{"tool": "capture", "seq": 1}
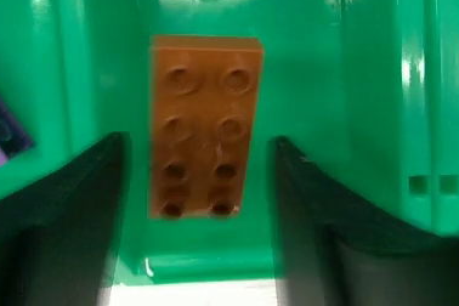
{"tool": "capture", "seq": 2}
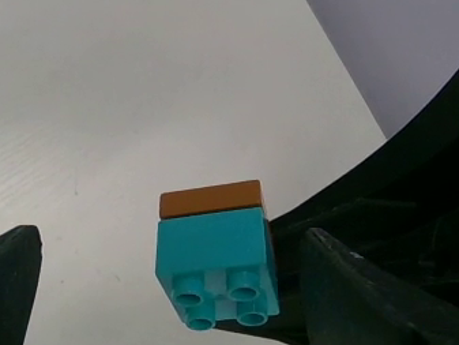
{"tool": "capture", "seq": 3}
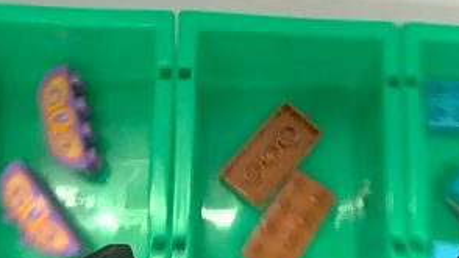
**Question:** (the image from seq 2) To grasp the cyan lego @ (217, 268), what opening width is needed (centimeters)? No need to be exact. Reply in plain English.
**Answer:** roughly 3 centimetres

